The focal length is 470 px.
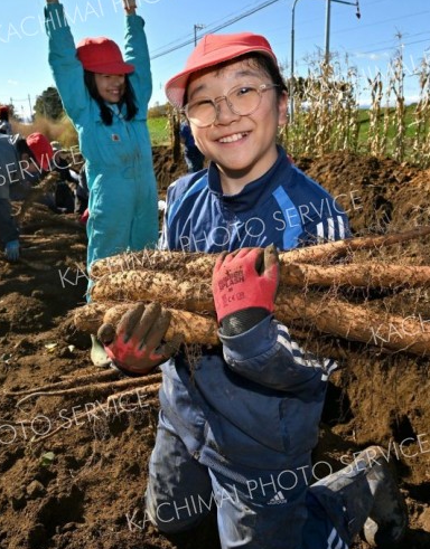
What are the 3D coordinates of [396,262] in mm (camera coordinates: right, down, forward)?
(620, -43, 1590)

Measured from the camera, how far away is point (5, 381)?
2932 millimetres

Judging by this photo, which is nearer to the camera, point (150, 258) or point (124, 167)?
point (150, 258)

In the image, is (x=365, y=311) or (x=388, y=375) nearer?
(x=365, y=311)

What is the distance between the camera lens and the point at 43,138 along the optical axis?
18.9 feet

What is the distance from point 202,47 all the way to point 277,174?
519mm

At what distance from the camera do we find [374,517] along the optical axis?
1863 mm

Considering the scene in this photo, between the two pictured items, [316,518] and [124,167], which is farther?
[124,167]

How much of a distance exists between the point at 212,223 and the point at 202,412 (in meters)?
0.72

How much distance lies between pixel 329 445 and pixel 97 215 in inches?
79.6

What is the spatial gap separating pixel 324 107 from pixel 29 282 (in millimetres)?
5900

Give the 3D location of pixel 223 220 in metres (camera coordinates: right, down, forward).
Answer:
(0.03, -0.21, 1.80)

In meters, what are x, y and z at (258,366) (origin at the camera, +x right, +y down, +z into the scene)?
(0.12, 0.25, 1.29)

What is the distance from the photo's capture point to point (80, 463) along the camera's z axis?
2291 millimetres

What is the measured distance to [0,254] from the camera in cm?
549

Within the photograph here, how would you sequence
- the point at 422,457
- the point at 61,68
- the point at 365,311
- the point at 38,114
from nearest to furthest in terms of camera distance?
the point at 365,311
the point at 422,457
the point at 61,68
the point at 38,114

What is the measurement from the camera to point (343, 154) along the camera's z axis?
5.98 metres

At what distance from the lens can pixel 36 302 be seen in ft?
13.0

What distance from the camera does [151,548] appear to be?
76.3 inches

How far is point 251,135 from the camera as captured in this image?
1.59 m

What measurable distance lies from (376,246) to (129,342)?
89cm

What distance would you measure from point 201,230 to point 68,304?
2.54m

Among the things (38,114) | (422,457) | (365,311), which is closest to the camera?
(365,311)
